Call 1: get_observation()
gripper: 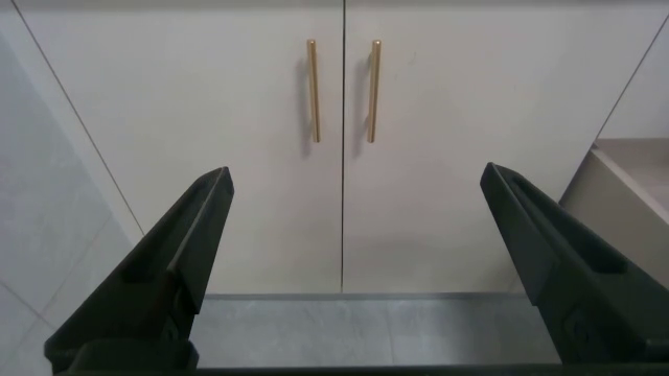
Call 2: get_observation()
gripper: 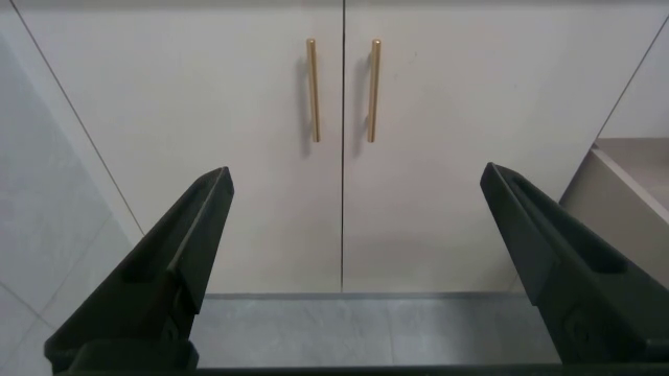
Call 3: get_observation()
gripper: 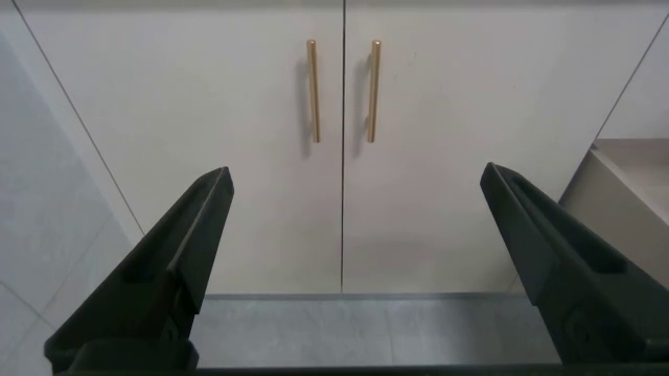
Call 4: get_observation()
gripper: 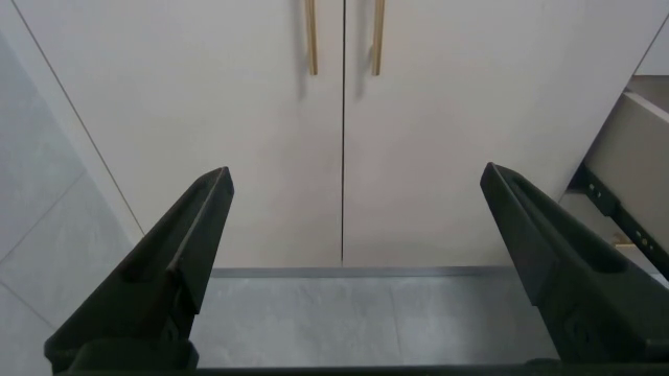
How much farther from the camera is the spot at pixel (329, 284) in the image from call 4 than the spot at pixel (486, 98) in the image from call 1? 34.5 centimetres.
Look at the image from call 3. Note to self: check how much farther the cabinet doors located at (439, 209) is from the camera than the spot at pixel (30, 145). ~14.5 centimetres.
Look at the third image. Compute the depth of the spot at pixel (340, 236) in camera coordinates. ~64.7 centimetres.
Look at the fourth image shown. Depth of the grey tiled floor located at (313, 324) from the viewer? ~74.6 centimetres.
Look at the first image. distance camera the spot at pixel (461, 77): ~44.4 centimetres.
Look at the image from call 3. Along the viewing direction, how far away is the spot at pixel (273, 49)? ~42.1 centimetres.
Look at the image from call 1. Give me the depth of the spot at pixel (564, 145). ~51.7 centimetres.
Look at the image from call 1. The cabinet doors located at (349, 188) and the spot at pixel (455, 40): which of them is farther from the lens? The cabinet doors located at (349, 188).
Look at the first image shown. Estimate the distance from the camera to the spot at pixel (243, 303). ~88.1 centimetres.
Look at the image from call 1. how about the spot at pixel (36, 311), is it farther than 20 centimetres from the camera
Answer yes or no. Yes.
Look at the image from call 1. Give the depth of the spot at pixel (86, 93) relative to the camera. ~45.9 centimetres.
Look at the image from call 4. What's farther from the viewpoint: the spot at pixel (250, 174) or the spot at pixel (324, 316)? The spot at pixel (324, 316).
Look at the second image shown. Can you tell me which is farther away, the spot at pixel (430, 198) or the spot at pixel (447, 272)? The spot at pixel (447, 272).
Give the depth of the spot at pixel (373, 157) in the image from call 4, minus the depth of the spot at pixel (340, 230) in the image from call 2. -10.7 centimetres.
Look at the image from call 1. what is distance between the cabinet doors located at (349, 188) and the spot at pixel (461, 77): ~23.5 centimetres.
